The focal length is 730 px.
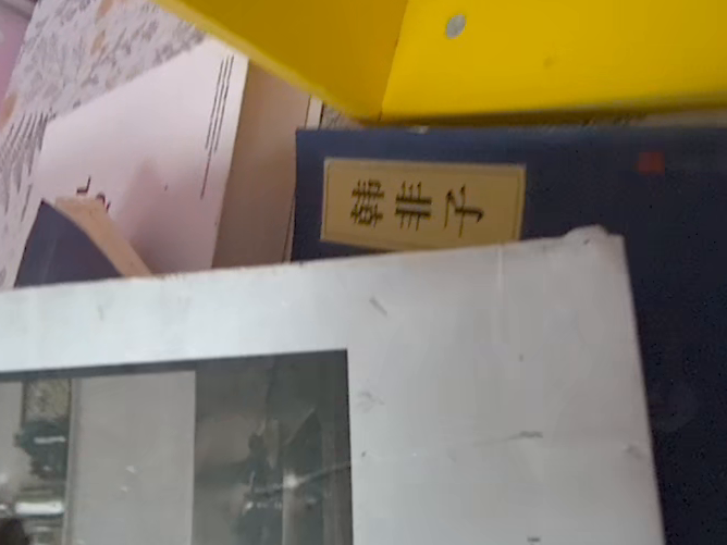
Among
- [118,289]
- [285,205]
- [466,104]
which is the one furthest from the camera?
[285,205]

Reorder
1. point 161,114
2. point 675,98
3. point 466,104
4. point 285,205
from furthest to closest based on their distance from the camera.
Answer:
point 161,114 > point 285,205 > point 466,104 > point 675,98

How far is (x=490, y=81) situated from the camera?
0.260 metres

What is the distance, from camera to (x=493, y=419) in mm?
155

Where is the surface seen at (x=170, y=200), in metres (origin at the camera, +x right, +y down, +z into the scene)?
(-0.085, -0.032, 0.329)

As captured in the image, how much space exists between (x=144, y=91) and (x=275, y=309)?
0.249 m

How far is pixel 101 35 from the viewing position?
1.923ft

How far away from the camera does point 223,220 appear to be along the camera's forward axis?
296 mm

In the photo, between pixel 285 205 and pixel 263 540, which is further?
pixel 285 205

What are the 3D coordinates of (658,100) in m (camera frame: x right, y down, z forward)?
(0.090, -0.050, 0.215)

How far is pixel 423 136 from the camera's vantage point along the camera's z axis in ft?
0.850

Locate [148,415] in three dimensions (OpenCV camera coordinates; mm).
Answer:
(-48, 28, 174)

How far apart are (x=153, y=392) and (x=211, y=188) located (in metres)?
0.145

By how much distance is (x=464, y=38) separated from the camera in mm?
274

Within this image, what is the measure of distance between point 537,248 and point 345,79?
150 mm

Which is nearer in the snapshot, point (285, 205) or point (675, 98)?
point (675, 98)

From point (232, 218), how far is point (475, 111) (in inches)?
4.19

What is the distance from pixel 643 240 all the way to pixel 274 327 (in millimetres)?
103

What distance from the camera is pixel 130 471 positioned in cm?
17.3

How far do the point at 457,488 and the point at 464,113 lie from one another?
0.146 meters

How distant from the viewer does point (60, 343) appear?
179mm

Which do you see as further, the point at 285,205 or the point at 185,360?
the point at 285,205

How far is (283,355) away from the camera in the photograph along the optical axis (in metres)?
0.168
